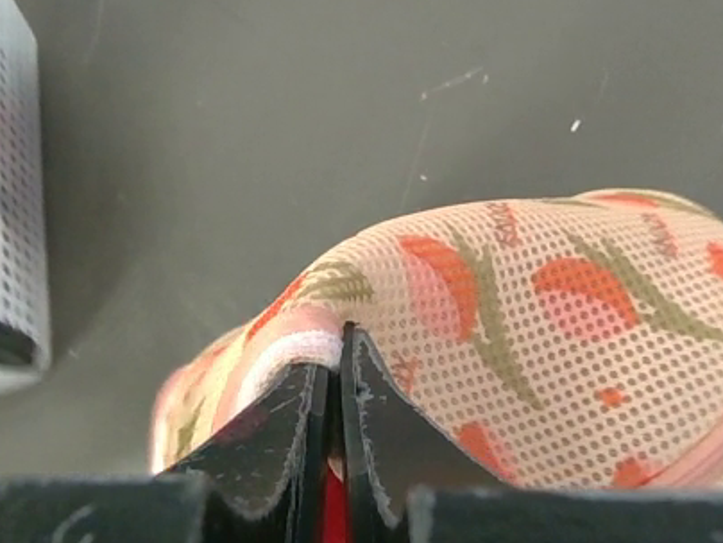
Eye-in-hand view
- Give the depth of pixel (192, 38) relative to the camera. In centimeters, please. Roughly is fine. Leave out the unit.
= 49
- Straight-line distance, pixel (595, 9) to pixel (153, 156) (centimeters)? Roughly is fine. Leave out the unit.
= 30
- Farther one, pixel (595, 9) or pixel (482, 405)?
= pixel (595, 9)
- Pick the nearer of pixel (430, 115) and pixel (412, 432).
= pixel (412, 432)
- What is the distance between the camera and pixel (519, 439) (centimeters)? Roughly is fine. Leave out the unit.
= 16
- Distance from pixel (412, 432) to pixel (482, 405) (centimeters)? Roughly is fine. Leave out the unit.
= 8
- What is the true 3D distance from pixel (519, 439) to pixel (430, 115) (centimeters)? Roughly is fine. Leave out the unit.
= 29
